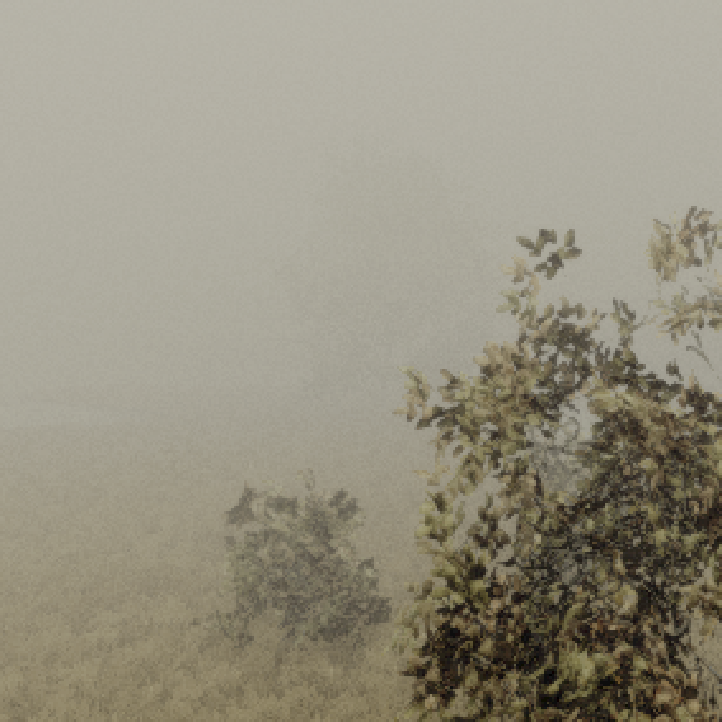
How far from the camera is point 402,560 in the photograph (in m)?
20.6

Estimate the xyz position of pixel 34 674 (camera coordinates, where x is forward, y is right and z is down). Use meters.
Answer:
(14.19, -4.48, 4.35)

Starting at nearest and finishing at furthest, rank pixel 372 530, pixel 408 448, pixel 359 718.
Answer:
pixel 359 718 < pixel 372 530 < pixel 408 448

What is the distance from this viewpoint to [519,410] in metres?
6.60

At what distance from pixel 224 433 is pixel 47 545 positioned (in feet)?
69.3

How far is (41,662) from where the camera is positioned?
15.8 meters

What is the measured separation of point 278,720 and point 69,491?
58.3 ft

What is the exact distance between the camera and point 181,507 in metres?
27.4

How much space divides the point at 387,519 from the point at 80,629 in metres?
9.10

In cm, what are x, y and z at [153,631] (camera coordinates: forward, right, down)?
(1726, -350, 473)

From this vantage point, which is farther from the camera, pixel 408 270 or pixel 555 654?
pixel 408 270

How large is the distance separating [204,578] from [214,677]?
4684 mm

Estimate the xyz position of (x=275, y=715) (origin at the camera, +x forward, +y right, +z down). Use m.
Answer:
(13.41, -0.99, 4.93)

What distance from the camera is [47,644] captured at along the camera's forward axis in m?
16.0

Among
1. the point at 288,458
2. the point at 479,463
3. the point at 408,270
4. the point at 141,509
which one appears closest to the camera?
the point at 479,463

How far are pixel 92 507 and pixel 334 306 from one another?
29.9m

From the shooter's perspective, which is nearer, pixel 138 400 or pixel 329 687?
pixel 329 687

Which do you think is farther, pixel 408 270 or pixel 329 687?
pixel 408 270

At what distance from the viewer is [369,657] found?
49.7 feet
